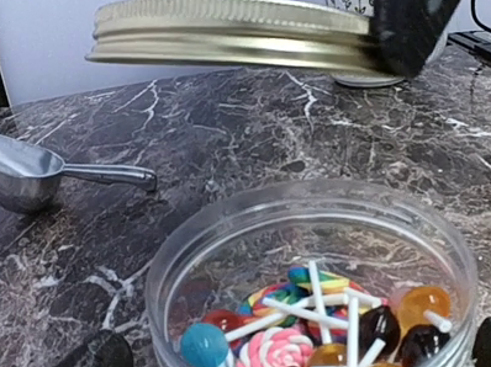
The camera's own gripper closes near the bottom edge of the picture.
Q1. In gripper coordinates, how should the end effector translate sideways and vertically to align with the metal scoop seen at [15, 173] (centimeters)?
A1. left by 17.8 cm and down by 2.8 cm

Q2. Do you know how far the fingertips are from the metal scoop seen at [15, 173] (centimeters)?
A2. 22.3 cm

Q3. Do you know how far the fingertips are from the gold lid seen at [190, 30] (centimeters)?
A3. 7.8 cm

